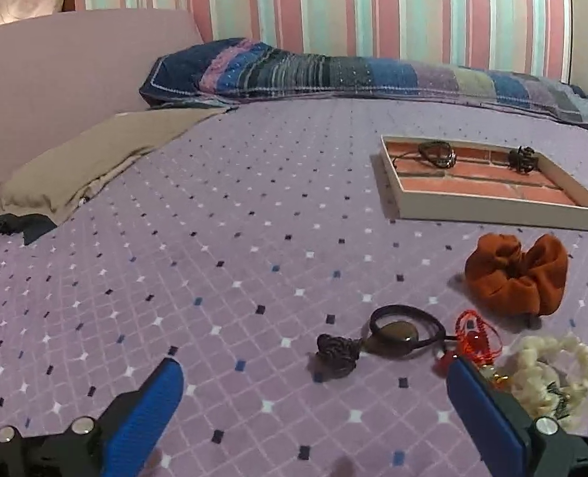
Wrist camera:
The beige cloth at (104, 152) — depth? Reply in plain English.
25.2 inches or so.

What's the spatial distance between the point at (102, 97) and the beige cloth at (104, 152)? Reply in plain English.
About 20.2 inches apart.

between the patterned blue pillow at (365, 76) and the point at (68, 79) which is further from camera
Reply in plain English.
The patterned blue pillow at (365, 76) is further.

